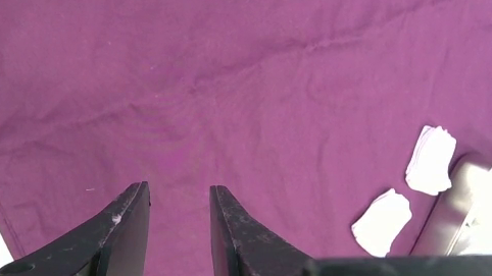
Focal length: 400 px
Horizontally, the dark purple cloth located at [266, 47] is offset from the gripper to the right.
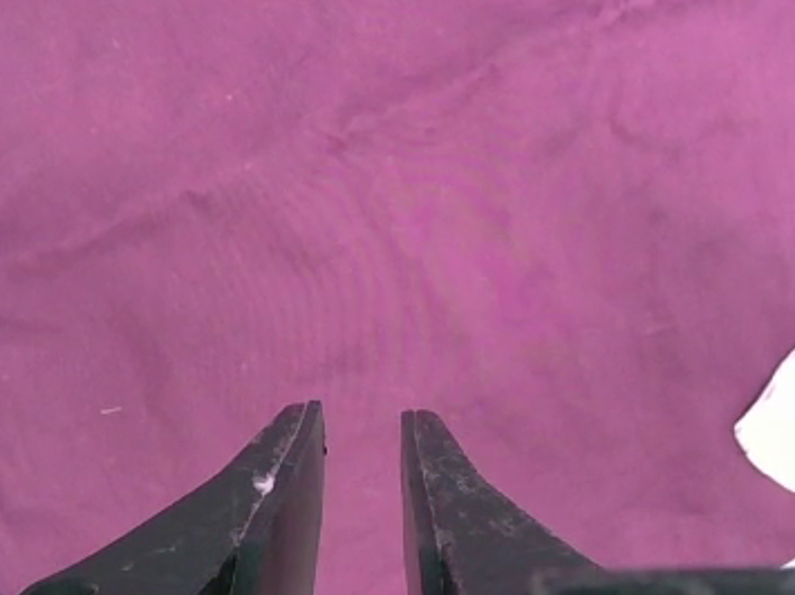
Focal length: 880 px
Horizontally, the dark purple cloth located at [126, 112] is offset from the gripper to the left.
